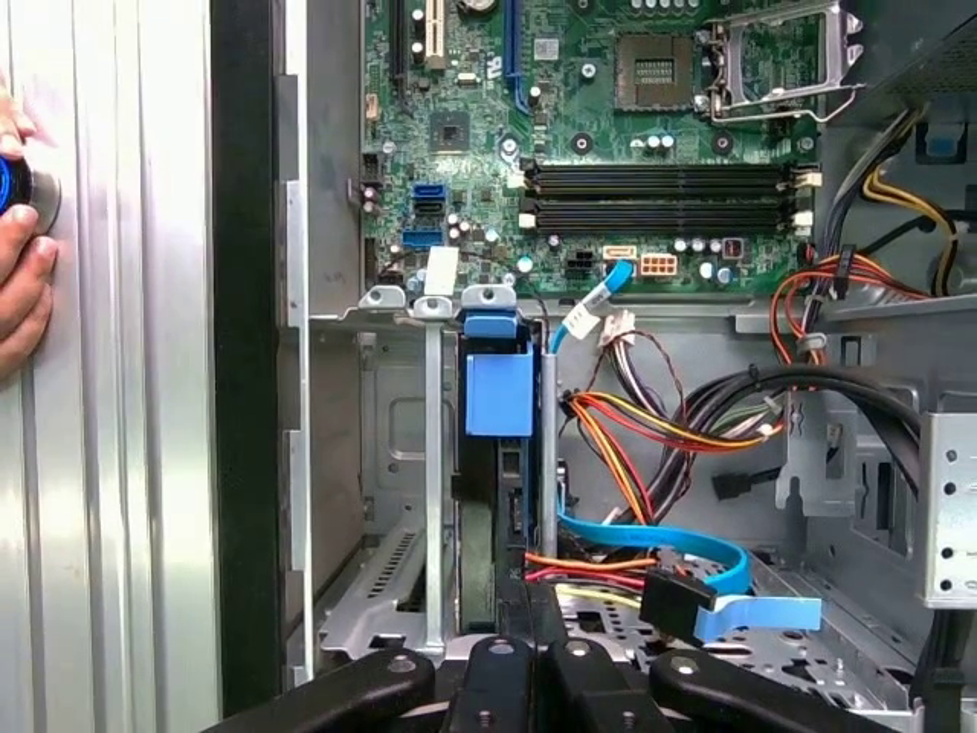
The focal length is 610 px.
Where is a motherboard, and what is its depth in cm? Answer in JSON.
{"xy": [544, 136], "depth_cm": 32.9}
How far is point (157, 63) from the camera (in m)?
0.357
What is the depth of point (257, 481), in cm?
18.4
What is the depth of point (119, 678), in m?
0.376
